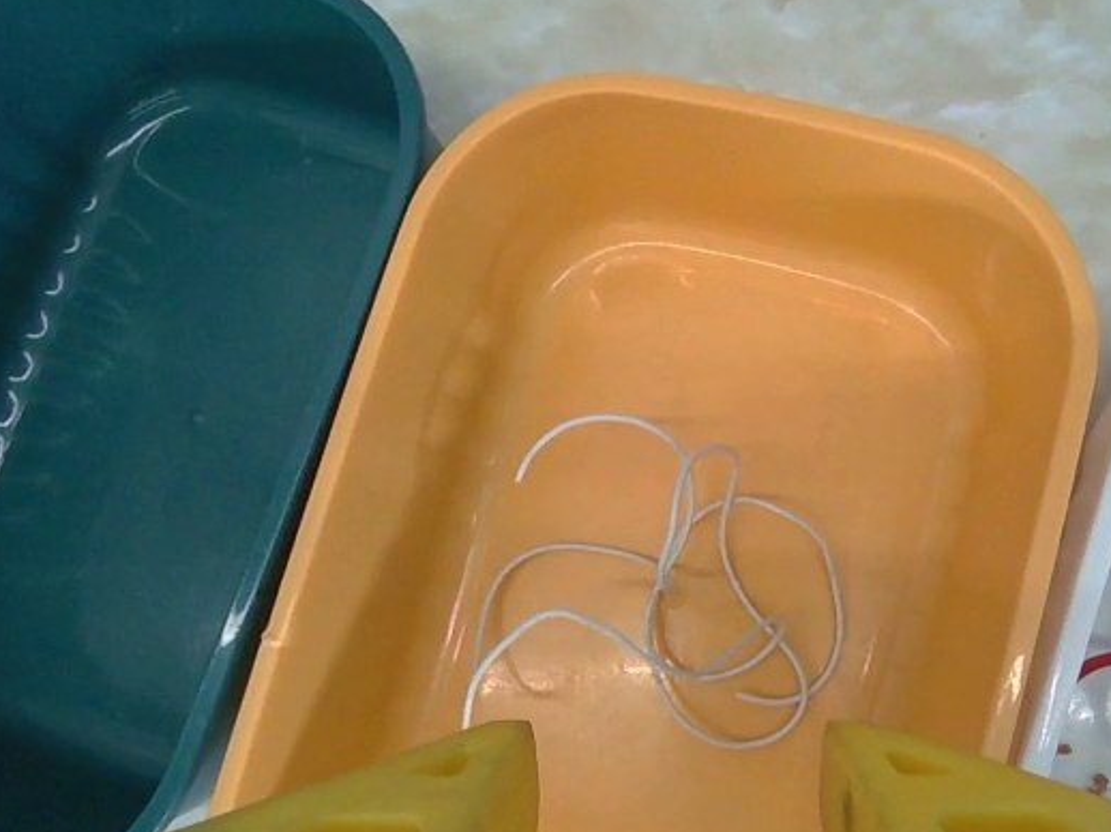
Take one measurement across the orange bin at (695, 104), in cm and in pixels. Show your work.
Real size ~ 16.3 cm
Edge pixels: (337, 415), (1035, 640)
Size in the image = sqrt((1035 - 337)**2 + (640 - 415)**2) = 733 px
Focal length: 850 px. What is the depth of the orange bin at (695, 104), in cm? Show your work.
Distance = focal length * real size / size in the image = 850 * 16.3 / 733 = 18.9 cm
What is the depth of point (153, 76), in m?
0.279
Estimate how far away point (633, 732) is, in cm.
24.1
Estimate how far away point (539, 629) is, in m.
0.248
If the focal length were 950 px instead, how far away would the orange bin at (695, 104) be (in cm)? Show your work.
Distance = focal length * real size / size in the image = 950 * 16.3 / 733 = 21.1 cm
